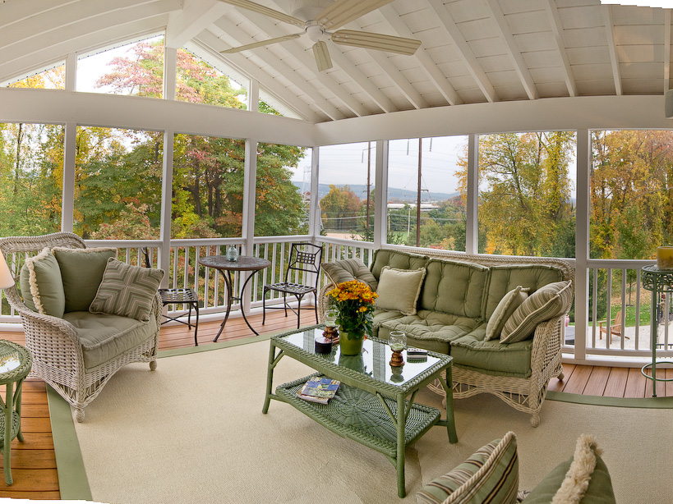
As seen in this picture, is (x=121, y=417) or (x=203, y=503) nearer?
(x=203, y=503)

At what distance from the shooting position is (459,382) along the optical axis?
11.8 feet

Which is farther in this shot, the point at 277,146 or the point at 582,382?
the point at 277,146

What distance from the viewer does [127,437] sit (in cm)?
301

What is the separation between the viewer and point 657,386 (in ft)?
13.7

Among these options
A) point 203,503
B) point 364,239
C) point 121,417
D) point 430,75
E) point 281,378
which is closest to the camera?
point 203,503

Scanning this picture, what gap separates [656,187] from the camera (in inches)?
183

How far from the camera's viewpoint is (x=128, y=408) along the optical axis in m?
3.40

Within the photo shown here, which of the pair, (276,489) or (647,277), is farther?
(647,277)

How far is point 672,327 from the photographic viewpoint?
4810mm

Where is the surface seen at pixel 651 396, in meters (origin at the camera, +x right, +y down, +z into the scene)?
(2.36, 1.09, 3.96)

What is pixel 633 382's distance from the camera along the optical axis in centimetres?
429

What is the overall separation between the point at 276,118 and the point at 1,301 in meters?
3.58

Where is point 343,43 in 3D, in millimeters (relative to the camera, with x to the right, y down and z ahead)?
(46, -1353, 3353)

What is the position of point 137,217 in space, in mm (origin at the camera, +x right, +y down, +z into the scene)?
(-2554, -438, 6532)

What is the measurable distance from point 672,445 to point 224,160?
19.7ft

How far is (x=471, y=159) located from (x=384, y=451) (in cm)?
343

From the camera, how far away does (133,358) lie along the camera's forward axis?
12.4 ft

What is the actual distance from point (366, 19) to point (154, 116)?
2415mm

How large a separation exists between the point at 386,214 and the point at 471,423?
306cm

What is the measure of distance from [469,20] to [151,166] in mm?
4244

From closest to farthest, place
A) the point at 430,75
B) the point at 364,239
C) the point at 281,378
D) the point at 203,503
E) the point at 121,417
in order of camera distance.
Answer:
the point at 203,503
the point at 121,417
the point at 281,378
the point at 430,75
the point at 364,239

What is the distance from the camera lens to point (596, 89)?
4637 mm
